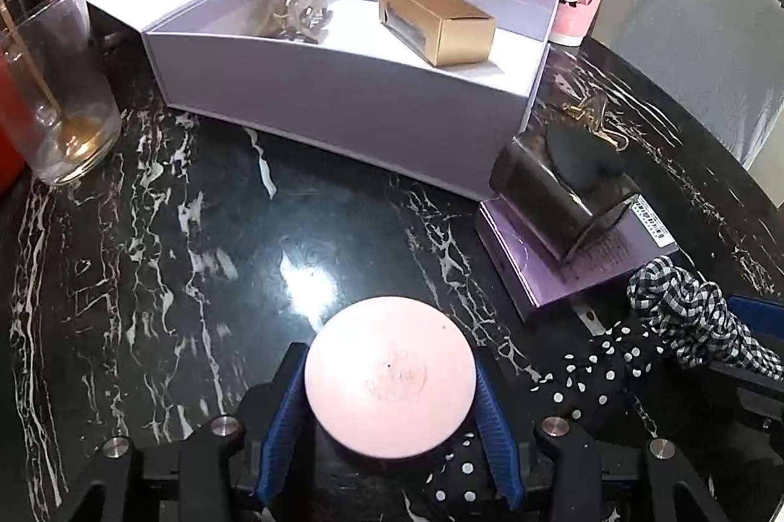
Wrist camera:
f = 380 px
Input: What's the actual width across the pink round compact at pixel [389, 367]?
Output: 4.9 centimetres.
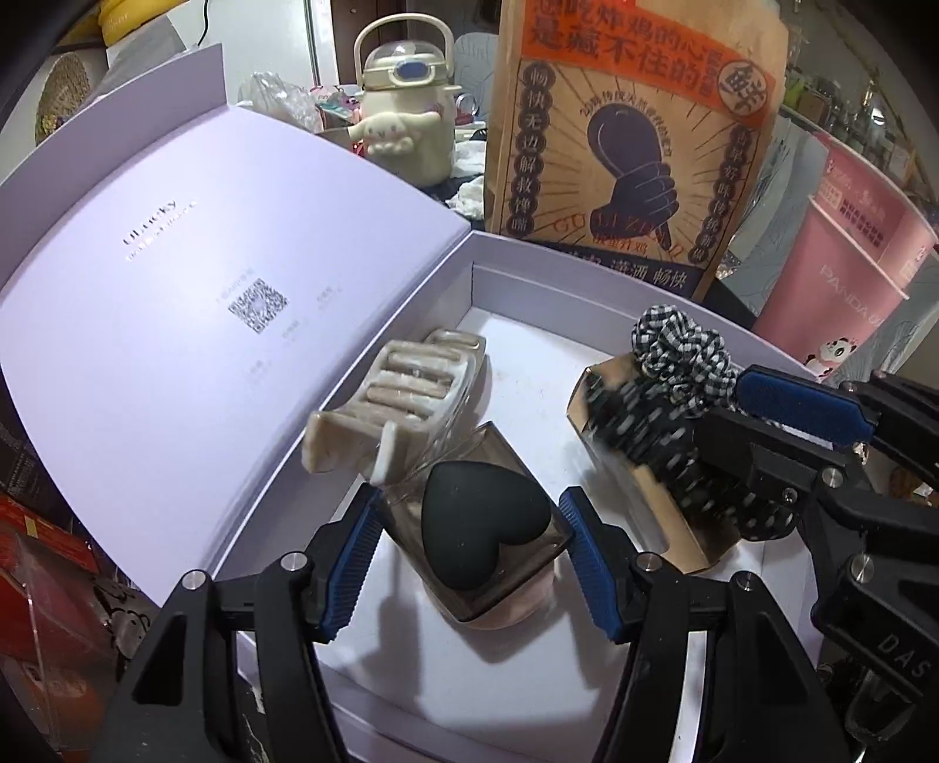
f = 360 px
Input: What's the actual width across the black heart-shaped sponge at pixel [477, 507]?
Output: 3.1 centimetres.
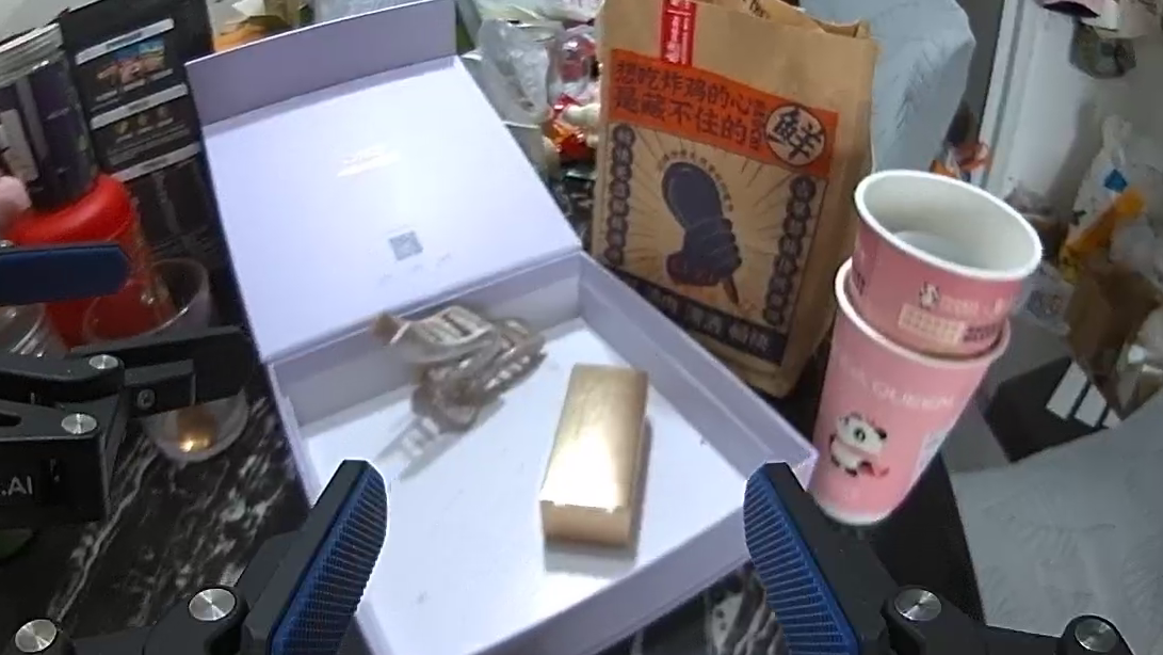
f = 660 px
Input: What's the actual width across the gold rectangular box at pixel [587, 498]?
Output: 4.5 centimetres.
